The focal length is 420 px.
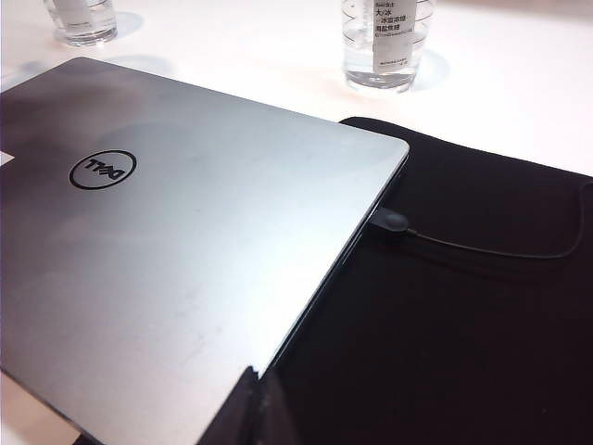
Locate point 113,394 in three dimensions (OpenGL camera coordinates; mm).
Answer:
(-73, -67, -164)

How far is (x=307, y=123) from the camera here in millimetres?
294

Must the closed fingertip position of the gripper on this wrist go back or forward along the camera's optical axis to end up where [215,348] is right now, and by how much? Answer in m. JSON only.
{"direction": "forward", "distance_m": 0.081}

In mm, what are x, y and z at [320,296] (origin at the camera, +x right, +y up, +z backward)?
(9, -36, -204)

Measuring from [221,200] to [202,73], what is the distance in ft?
0.718

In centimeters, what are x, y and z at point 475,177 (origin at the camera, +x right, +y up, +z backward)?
(11.3, 2.8, -27.5)

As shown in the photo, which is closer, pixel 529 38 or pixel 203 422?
pixel 203 422

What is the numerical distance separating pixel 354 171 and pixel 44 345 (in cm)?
18.1

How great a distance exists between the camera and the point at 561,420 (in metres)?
0.168

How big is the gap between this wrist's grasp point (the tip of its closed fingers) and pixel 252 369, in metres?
0.078

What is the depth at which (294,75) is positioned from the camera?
402mm

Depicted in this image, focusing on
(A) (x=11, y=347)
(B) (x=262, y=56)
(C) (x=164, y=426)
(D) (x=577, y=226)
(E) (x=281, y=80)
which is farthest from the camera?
(B) (x=262, y=56)

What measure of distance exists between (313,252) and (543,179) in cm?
16.7

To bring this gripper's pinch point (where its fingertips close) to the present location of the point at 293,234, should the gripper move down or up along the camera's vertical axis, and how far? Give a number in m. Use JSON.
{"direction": "up", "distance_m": 0.030}

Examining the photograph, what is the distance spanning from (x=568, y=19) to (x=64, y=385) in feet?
1.929

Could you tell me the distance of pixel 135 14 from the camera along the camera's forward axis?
1.751 ft

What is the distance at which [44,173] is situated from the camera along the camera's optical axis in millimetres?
265

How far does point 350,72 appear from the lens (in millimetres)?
370

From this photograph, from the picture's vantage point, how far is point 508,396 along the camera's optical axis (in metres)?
0.175

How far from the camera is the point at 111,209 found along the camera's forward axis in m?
0.240

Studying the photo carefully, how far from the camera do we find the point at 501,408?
0.172 meters

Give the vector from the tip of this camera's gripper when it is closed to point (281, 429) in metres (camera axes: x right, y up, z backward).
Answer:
(0.005, -0.002, 0.017)

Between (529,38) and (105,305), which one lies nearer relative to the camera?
(105,305)

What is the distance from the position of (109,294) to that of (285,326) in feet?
0.279

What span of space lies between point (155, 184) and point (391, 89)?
22.0 centimetres

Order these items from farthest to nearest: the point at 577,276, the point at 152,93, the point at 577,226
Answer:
the point at 152,93
the point at 577,226
the point at 577,276

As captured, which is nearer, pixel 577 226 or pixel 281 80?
pixel 577 226
